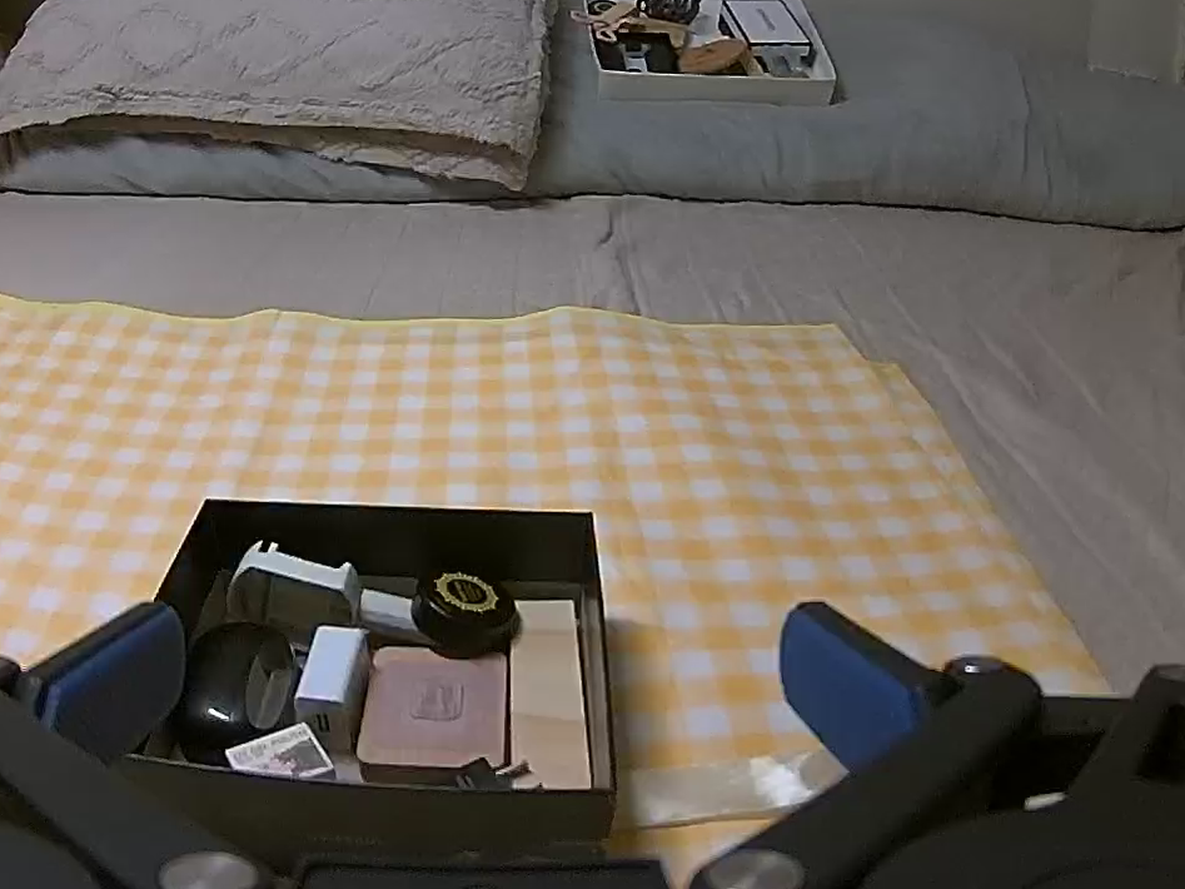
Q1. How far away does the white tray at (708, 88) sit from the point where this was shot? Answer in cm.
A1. 110.5 cm

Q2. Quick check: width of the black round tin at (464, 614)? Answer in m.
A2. 0.050 m

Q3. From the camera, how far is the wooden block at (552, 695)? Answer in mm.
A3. 401 mm

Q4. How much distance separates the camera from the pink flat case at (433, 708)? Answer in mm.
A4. 397 mm

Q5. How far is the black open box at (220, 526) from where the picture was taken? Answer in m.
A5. 0.454 m

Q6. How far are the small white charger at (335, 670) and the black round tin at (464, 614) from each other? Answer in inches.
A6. 2.6 in

